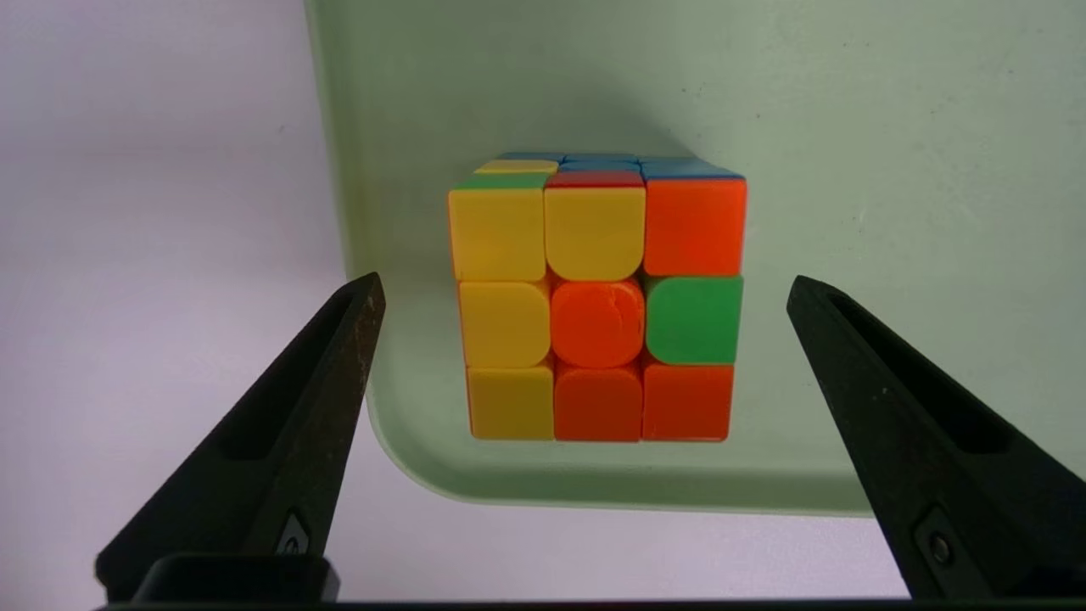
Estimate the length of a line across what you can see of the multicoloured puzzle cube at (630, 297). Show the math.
Actual size ~ 5.5 cm
Opposite edges: (458, 296), (741, 299)
Apparent size = sqrt((741 - 458)**2 + (299 - 296)**2) = 283 px
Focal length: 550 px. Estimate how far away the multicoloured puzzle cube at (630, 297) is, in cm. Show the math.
Distance from the camera = focal length * actual size / apparent size = 550 * 5.5 / 283 = 10.7 cm
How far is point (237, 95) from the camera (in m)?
0.156
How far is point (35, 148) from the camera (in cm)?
16.6
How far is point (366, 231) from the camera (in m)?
0.164
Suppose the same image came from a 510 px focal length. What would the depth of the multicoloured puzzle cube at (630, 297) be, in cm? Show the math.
Distance from the camera = focal length * actual size / apparent size = 510 * 5.5 / 283 = 9.9 cm
